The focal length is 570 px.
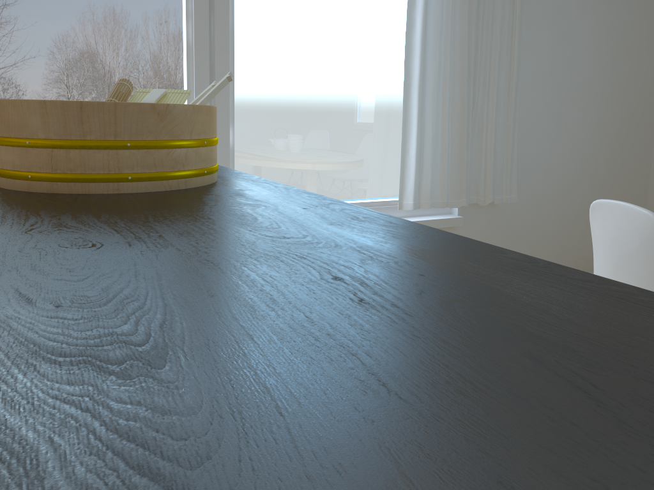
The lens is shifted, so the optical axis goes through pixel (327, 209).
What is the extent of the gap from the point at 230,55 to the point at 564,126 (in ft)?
6.87

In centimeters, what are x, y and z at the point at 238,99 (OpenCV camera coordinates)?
(-39, -49, 252)

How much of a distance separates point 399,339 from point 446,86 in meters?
2.64

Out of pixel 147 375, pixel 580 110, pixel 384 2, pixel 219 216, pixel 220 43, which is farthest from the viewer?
pixel 580 110

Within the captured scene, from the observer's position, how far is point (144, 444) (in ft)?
0.71

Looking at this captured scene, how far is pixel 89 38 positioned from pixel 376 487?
92.3 inches

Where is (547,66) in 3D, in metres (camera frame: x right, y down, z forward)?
(1.27, -0.83, 3.26)

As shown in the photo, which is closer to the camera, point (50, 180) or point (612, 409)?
point (612, 409)

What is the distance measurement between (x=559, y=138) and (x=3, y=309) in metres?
3.49

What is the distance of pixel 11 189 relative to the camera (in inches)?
34.2

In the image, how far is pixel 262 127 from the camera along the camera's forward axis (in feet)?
8.52

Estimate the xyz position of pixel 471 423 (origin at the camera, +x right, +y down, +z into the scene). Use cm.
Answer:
(6, 9, 24)

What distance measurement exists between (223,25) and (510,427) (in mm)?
2396

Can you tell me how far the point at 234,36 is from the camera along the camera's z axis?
8.05ft

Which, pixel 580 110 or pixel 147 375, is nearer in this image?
pixel 147 375

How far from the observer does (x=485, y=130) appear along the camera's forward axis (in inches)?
118

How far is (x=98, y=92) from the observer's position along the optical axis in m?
2.25

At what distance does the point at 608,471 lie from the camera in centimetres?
21

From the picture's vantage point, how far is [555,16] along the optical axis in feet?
10.6

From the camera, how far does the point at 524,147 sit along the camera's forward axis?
3.28 meters

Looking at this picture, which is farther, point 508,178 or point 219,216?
point 508,178

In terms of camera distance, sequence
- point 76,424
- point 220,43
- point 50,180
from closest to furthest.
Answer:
point 76,424, point 50,180, point 220,43

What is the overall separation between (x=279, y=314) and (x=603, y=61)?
146 inches
